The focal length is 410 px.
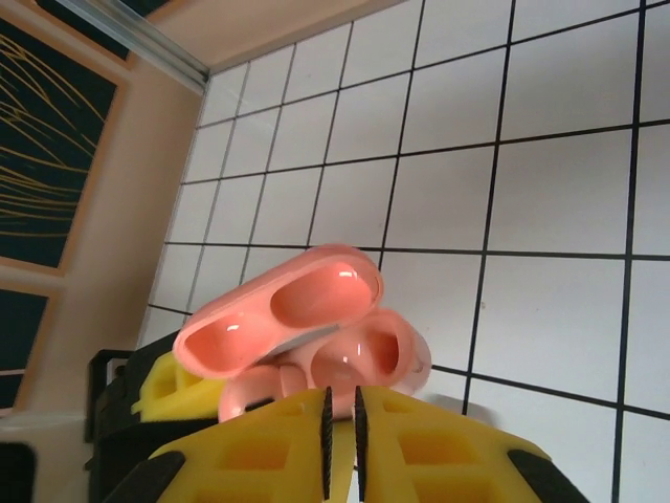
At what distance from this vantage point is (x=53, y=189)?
1.982 feet

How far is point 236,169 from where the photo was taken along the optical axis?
1.944 ft

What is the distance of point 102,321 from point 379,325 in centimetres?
67.9

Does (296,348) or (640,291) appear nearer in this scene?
(296,348)

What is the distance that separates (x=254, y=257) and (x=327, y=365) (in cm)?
42.0

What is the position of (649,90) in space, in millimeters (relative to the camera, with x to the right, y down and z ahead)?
(232, -122, 302)

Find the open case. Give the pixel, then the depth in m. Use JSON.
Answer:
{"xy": [314, 336], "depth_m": 0.110}

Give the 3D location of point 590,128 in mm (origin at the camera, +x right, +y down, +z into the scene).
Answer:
(200, -99, 319)

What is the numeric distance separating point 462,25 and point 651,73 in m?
0.185

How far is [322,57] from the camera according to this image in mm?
541

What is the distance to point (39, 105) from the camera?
23.08 inches

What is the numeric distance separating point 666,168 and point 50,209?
2.364 ft

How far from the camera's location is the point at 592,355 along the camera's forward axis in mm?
281

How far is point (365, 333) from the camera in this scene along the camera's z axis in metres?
0.108

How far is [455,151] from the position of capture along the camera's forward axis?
38.6cm

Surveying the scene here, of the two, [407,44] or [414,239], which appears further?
[407,44]

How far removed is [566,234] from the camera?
311mm

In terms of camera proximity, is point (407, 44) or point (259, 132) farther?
point (259, 132)
